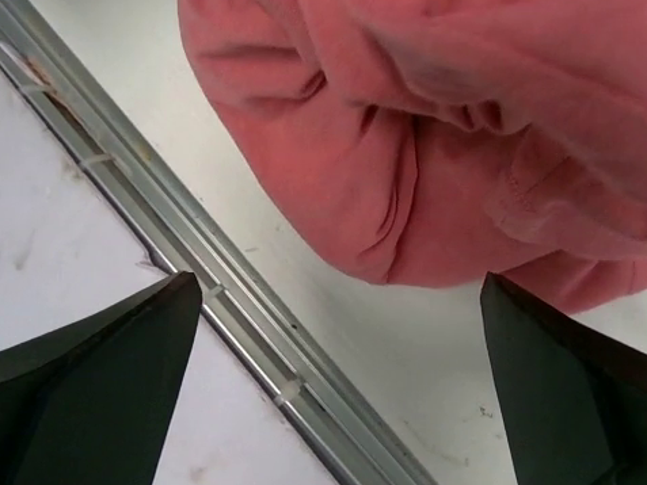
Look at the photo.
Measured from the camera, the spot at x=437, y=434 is 24.1 cm away.
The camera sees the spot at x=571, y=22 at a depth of 8.9 cm.
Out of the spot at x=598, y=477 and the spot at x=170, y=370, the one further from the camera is the spot at x=170, y=370.
